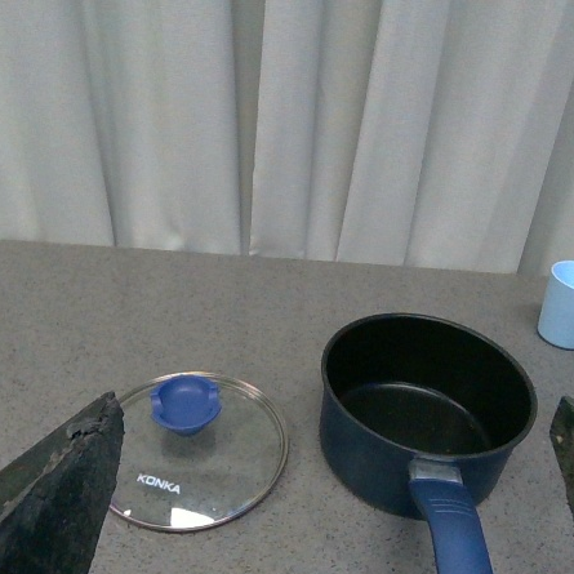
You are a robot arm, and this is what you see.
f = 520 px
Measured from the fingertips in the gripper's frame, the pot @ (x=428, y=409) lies 126 mm right, 253 mm down and 301 mm forward.
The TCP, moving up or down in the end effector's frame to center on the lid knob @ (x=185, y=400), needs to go 201 mm down.
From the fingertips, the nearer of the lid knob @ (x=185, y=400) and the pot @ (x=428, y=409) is the lid knob.
